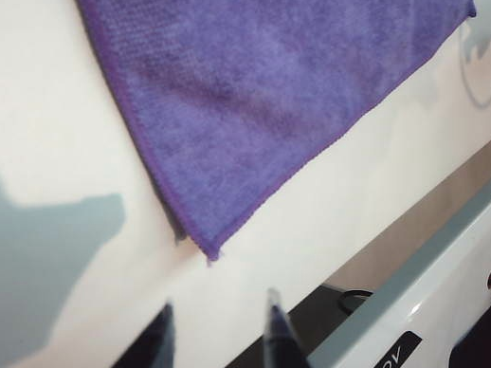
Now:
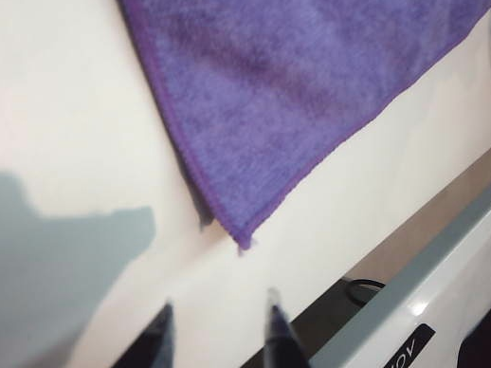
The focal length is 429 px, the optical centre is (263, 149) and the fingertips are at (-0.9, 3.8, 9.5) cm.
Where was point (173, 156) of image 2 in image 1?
[147, 178]
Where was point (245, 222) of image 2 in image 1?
[215, 236]
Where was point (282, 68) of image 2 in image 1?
[246, 96]
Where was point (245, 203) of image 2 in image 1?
[215, 219]
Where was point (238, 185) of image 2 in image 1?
[208, 202]
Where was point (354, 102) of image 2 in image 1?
[319, 123]
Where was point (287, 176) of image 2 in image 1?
[256, 193]
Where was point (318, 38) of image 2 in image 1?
[280, 67]
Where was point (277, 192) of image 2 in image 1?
[246, 207]
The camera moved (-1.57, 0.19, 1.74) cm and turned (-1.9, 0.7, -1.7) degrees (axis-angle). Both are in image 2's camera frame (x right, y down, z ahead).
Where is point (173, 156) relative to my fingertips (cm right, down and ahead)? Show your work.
In image 1: (147, 178)
Lens distortion: small
Without the rotation = (147, 178) rotated by (1.9, -0.7, 1.7) degrees = (141, 160)
Disparity in x = 141 - 173 = -32 px
Pixels from centre = 141 - 263 = -122 px
Depth = (focal length · move right - pixels from centre · move ahead) / disparity = (429 · (-1.57) - (-122) · 1.74) / (-32) = (-673.53 - (-212.28)) / (-32) = -461.25 / (-32) = 14.4 cm
Right of the camera = (x - centre x) · depth / focal length = (173 - 263) · 14.4 / 429 = -3.0 cm
Down from the camera = (y - centre y) · depth / focal length = (156 - 149) · 14.4 / 429 = 0.2 cm
From the fingertips = (right, down, depth) - fingertips = (-3.0, 0.2, 14.4) - (-0.9, 3.8, 9.5) = (-2.1, -3.6, 4.9) cm
Between the fingers? no
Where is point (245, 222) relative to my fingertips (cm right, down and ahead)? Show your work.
In image 1: (215, 236)
Lens distortion: small
Without the rotation = (215, 236) rotated by (1.9, -0.7, 1.7) degrees = (208, 220)
Disparity in x = 208 - 245 = -37 px
Pixels from centre = 208 - 263 = -55 px
Depth = (focal length · move right - pixels from centre · move ahead) / disparity = (429 · (-1.57) - (-55) · 1.74) / (-37) = (-673.53 - (-95.7)) / (-37) = -577.83 / (-37) = 15.6 cm
Right of the camera = (x - centre x) · depth / focal length = (245 - 263) · 15.6 / 429 = -0.7 cm
Down from the camera = (y - centre y) · depth / focal length = (222 - 149) · 15.6 / 429 = 2.7 cm
From the fingertips = (right, down, depth) - fingertips = (-0.7, 2.7, 15.6) - (-0.9, 3.8, 9.5) = (0.2, -1.1, 6.1) cm
Between the fingers? no
